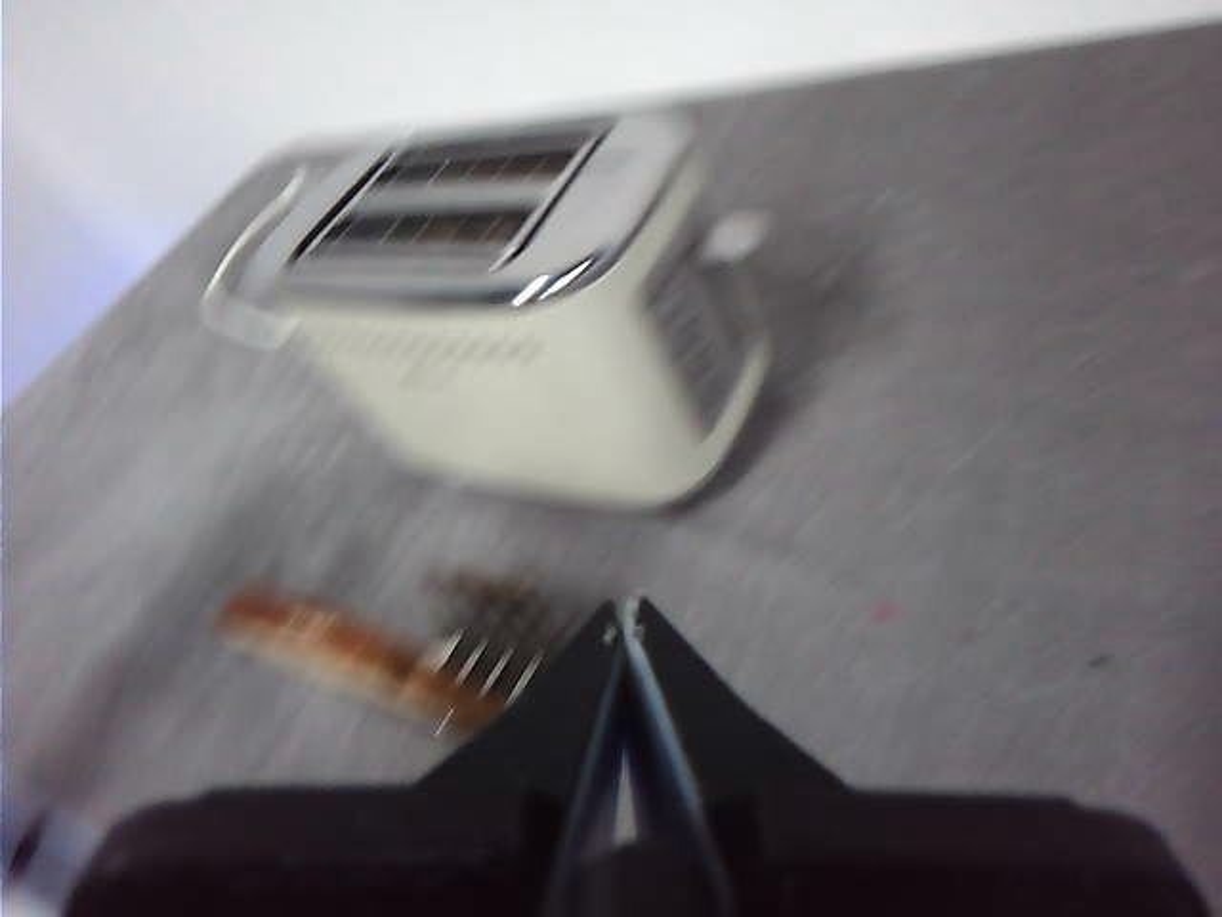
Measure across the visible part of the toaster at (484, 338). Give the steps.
Actual span ≈ 20.6 cm
Edge pixels: (478, 131), (489, 486)
Span in pixels = √((489 - 478)² + (486 - 131)²) = 355 px
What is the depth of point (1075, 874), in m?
0.053
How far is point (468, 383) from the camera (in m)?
0.441
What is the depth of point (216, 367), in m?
0.796
